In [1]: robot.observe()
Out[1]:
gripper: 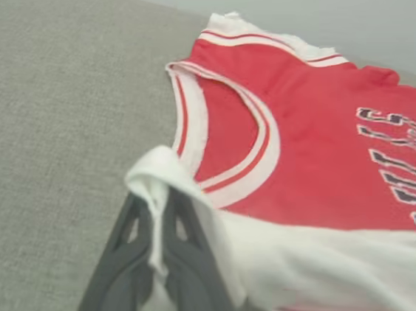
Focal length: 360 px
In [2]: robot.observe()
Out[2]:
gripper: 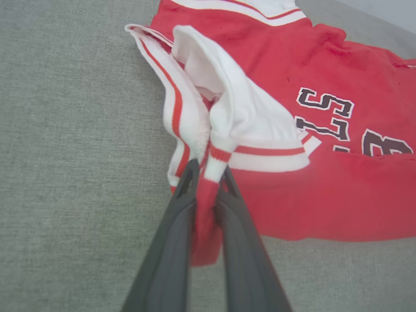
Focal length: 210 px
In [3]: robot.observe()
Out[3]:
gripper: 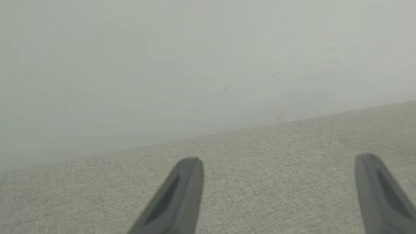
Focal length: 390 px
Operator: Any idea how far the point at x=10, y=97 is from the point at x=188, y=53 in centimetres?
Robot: 19
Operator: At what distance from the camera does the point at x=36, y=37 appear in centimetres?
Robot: 42
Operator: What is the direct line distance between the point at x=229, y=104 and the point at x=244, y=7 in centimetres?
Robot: 13
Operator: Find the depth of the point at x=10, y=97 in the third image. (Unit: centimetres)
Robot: 44
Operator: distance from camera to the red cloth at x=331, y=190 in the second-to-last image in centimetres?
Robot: 18
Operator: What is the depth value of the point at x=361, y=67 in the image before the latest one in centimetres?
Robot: 24
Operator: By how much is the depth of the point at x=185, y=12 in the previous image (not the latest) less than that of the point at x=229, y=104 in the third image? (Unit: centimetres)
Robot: 32
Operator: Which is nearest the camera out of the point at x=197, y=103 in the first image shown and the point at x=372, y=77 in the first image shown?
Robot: point at x=197, y=103 in the first image shown
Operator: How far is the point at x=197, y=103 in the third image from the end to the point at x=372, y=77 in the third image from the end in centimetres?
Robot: 19
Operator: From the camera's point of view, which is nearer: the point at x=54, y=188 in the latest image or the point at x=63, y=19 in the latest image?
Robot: point at x=54, y=188 in the latest image
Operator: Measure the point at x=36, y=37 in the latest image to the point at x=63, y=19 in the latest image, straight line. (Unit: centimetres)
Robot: 3
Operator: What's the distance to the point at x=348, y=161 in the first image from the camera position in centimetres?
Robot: 28
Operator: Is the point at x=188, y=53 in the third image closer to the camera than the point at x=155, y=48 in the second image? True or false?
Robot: False.
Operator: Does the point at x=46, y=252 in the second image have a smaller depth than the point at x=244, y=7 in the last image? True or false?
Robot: True.
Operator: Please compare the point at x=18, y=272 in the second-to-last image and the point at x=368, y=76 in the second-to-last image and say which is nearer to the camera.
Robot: point at x=18, y=272 in the second-to-last image
